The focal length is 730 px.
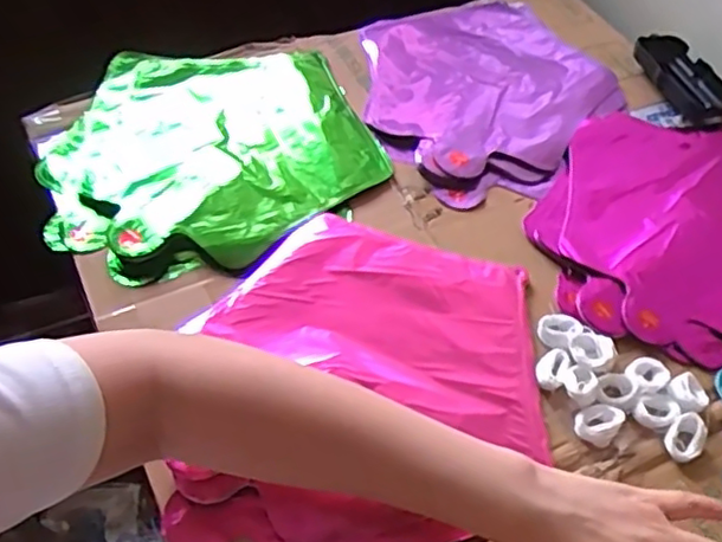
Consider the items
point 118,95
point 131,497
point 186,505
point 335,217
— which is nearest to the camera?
point 186,505

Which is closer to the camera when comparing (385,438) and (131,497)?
(385,438)

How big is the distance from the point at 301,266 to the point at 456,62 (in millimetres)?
299

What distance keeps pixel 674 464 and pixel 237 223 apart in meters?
0.348

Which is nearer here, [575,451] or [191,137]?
[575,451]

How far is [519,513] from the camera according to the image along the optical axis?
37.4 centimetres

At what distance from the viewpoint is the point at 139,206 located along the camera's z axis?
564 millimetres

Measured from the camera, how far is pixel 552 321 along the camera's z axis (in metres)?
0.515

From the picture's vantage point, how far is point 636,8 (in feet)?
4.372

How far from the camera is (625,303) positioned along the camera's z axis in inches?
20.62

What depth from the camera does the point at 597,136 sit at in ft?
2.118

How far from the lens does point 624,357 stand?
0.503m

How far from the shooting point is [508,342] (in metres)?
0.498

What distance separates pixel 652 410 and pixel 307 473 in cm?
24.3

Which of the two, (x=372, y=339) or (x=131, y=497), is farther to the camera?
(x=131, y=497)

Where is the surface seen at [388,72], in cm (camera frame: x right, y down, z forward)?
(2.7, -18.9, 69.4)

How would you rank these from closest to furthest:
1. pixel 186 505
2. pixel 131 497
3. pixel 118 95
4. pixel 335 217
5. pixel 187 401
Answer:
pixel 187 401 → pixel 186 505 → pixel 335 217 → pixel 118 95 → pixel 131 497

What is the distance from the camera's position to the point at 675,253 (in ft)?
1.841

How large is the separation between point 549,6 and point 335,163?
35.2 cm

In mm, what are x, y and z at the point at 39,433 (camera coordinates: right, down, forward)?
(-135, 68, 305)

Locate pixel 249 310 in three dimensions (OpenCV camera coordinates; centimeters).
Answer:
(-7.8, 2.8, 50.7)

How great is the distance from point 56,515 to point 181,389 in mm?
729

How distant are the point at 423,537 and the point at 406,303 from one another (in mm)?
162
